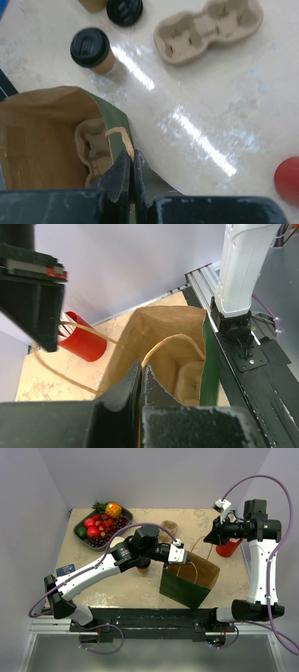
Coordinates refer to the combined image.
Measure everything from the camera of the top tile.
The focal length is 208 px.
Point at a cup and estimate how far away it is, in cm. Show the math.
Position in the image: (92, 50)
Endpoints: (86, 66), (103, 32)
Size in the image = sqrt((103 - 86)^2 + (66 - 32)^2) = 38 px
Real size ≈ 7.9 cm
Distance from the camera = focal length * real size / size in the image = 208 * 7.9 / 38 = 43.2 cm
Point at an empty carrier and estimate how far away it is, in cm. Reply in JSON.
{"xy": [207, 29], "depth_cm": 42.2}
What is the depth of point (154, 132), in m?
0.488
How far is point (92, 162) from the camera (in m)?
0.430
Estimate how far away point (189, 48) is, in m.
0.468
